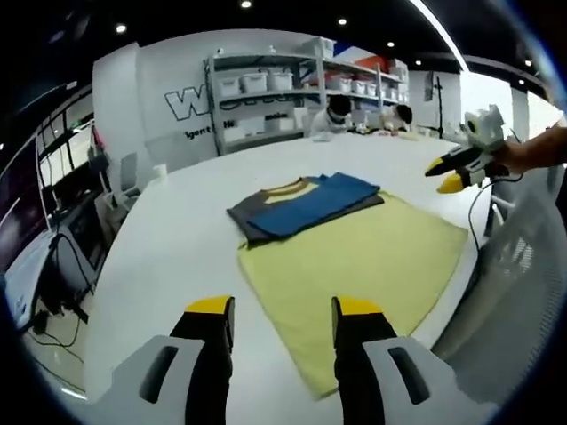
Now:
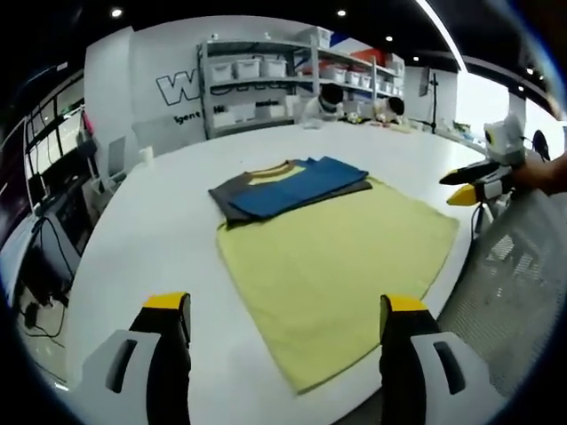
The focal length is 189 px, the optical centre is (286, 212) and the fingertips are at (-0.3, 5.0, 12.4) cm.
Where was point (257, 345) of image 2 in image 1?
[281, 354]
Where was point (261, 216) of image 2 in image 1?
[280, 235]
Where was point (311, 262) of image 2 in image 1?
[329, 278]
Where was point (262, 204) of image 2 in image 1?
[280, 222]
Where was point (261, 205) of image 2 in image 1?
[280, 224]
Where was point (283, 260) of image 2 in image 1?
[304, 277]
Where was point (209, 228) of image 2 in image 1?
[229, 246]
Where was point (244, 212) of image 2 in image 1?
[264, 231]
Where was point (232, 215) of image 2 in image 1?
[252, 234]
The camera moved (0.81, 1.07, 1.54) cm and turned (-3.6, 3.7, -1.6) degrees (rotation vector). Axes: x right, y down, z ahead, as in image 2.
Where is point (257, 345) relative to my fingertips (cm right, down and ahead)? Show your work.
Same point in image 1: (281, 354)
Lens distortion: too large to triangulate
Depth by eye ≈ 13.7 cm
Right of the camera ≈ -2.7 cm
Down from the camera ≈ 11.8 cm
From the fingertips = (right, down, depth) - fingertips = (-2.7, 11.8, 13.7) - (-0.3, 5.0, 12.4) = (-2.4, 6.8, 1.3) cm
Between the fingers? no
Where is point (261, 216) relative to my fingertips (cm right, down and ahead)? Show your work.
Same point in image 1: (280, 235)
Lens distortion: small
Without the rotation = (280, 235) rotated by (3.6, -3.7, 1.6) degrees = (267, 223)
Shift in y = 223 - 216 = 7 px, too small to triangulate
Depth by eye ≈ 29.2 cm
Right of the camera = (x - centre x) × depth / focal length = (261 - 286) × 29.2 / 189 = -3.9 cm
Down from the camera = (y - centre y) × depth / focal length = (216 - 212) × 29.2 / 189 = 0.6 cm
From the fingertips = (right, down, depth) - fingertips = (-3.9, 0.6, 29.2) - (-0.3, 5.0, 12.4) = (-3.6, -4.4, 16.8) cm
Between the fingers? no
